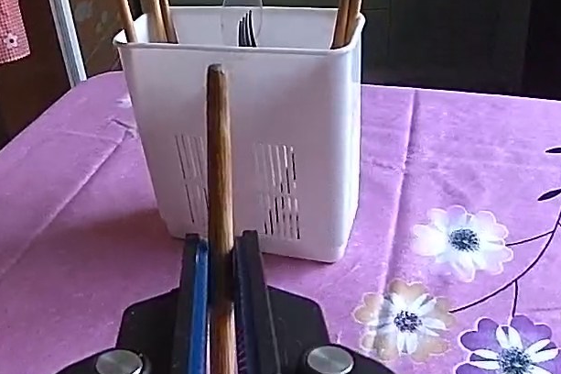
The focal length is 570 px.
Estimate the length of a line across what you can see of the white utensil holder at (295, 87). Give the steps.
Physical size ≈ 13.9 cm
Edge pixels: (137, 129), (358, 136)
Size in pixels = √((358 − 137)² + (136 − 129)²) = 221 px
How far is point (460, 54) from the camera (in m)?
1.905
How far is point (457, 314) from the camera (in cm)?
30.9
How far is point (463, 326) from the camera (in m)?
0.301
